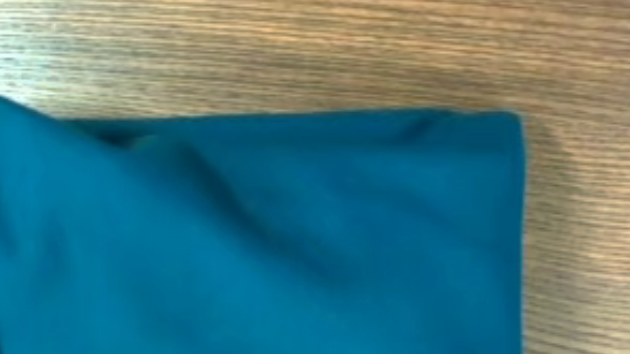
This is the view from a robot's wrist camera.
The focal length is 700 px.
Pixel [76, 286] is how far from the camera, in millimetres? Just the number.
215
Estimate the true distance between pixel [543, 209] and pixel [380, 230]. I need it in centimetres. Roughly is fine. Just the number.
5
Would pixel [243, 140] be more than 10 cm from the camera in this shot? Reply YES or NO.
YES
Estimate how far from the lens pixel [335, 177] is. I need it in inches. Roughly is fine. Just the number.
9
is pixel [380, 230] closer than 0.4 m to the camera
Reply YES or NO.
YES
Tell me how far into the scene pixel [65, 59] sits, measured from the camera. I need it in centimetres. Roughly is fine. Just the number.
25
